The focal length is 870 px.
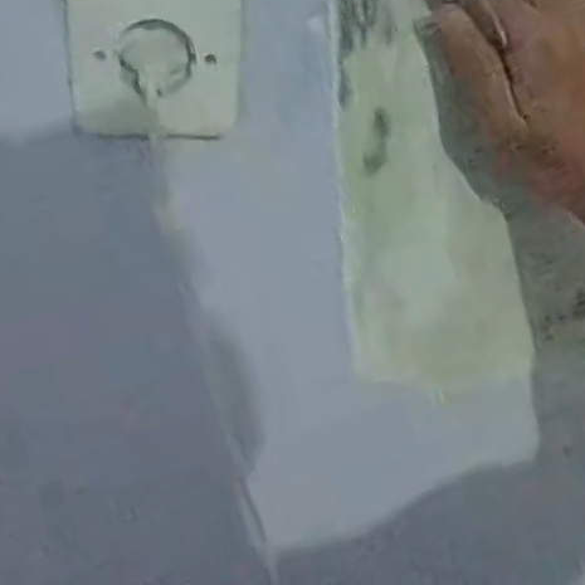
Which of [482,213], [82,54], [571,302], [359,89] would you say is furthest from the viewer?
[571,302]

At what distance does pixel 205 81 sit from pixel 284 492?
1.140 ft

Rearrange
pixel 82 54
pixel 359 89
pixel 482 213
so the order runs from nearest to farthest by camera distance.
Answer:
pixel 82 54
pixel 359 89
pixel 482 213

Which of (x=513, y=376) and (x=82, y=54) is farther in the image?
(x=513, y=376)

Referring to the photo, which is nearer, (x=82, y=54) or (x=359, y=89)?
(x=82, y=54)

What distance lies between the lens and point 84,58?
40.5 centimetres

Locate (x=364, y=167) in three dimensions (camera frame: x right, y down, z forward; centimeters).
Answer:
(3.9, -6.8, 47.1)

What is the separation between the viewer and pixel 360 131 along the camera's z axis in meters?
0.460

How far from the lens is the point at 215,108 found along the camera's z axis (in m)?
0.433

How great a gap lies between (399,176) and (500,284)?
10.3cm

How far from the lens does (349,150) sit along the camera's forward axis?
0.465 metres

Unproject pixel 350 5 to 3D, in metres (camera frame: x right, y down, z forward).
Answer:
(0.028, -0.140, 0.424)

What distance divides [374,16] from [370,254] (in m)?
0.137

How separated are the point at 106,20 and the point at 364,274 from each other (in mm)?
205

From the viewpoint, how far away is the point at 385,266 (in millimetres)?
511

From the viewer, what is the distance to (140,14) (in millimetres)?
402

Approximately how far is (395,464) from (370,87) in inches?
12.38

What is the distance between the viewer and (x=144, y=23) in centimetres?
40.5

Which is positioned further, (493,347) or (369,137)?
(493,347)

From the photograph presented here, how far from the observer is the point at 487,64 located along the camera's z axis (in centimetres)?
41.1

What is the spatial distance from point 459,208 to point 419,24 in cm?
11.1

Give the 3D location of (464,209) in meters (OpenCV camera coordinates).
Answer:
(0.098, -0.047, 0.495)

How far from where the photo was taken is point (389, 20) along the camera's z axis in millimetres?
429
